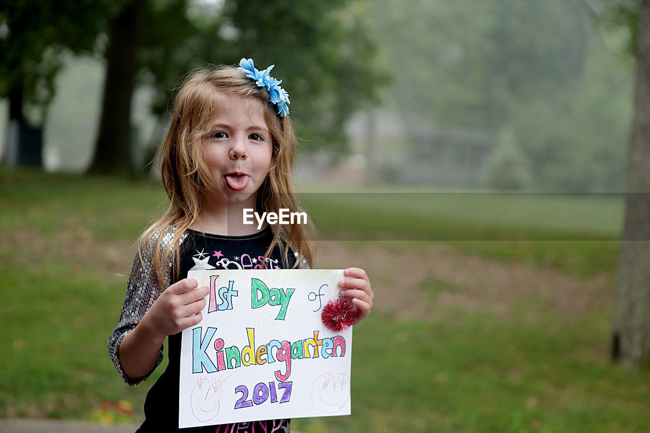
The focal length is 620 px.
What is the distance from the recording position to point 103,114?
12133mm

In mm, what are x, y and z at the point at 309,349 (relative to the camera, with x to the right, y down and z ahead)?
(-42, 353, 1658)

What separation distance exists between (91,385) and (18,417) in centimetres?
63

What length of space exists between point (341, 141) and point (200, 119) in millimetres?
17516

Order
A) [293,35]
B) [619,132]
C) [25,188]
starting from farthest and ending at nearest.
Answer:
[619,132], [293,35], [25,188]

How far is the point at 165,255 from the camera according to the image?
1547 millimetres

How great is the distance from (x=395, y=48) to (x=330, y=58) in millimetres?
21828

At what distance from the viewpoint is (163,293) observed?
55.2 inches

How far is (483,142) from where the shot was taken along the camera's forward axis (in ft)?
114

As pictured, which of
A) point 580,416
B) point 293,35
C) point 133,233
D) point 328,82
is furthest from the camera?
point 328,82

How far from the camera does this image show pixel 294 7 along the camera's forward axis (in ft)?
35.4

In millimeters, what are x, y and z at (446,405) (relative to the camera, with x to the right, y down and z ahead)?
(850, 1320, 4363)

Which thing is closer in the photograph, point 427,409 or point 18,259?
point 427,409

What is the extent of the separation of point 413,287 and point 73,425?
4.87 metres

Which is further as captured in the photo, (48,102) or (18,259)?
(48,102)

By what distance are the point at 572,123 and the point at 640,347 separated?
27880 millimetres

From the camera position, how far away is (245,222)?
171 cm

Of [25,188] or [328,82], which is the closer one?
[25,188]

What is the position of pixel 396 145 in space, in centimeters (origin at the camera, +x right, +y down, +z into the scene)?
(411, -406, 3569)

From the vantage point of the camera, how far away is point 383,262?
26.2 feet

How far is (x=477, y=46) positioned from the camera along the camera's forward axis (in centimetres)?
3338

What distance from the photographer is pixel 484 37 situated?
33.5 m

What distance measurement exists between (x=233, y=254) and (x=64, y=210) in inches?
281
